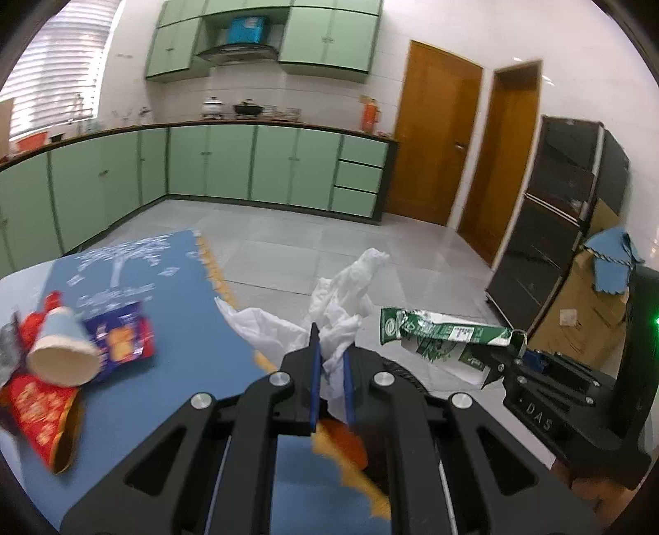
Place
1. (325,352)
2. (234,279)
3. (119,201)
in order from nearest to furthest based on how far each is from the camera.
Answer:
(325,352)
(234,279)
(119,201)

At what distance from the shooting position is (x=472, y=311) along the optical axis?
1302mm

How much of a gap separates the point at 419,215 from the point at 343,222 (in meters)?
1.096

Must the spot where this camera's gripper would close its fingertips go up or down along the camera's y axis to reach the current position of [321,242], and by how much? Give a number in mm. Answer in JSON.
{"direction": "up", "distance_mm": 231}

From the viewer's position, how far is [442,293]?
1.430 meters

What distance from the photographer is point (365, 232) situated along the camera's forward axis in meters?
2.054

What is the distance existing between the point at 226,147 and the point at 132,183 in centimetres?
90.0

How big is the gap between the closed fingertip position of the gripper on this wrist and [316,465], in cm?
12.0

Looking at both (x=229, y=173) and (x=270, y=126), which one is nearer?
(x=270, y=126)

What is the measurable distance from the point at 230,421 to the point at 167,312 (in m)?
0.262

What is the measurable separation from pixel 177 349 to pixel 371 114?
2.285 m

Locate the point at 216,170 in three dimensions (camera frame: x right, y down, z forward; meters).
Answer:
(-1.062, -0.917, 2.021)

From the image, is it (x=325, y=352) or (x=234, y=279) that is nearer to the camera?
(x=325, y=352)

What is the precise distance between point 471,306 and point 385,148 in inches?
55.20

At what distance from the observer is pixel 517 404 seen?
0.091 meters

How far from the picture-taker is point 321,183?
2074mm

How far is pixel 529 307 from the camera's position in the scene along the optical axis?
1007 millimetres

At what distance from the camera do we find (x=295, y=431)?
0.063 metres

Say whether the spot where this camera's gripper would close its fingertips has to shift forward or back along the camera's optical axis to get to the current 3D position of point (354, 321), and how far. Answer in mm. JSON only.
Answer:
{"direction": "back", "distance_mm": 25}

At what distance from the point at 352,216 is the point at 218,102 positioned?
5.849 feet

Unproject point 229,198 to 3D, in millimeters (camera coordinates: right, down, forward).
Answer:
(-958, -668, 2164)

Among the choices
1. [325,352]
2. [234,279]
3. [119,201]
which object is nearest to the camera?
[325,352]

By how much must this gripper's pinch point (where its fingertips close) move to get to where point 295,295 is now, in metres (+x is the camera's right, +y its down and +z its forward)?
(-0.173, 0.083, 1.055)

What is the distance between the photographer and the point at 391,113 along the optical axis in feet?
7.191

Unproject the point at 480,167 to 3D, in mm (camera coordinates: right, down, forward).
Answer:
(1631, -1123, 2251)

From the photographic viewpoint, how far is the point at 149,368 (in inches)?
7.47

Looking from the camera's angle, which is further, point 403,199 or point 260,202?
point 403,199
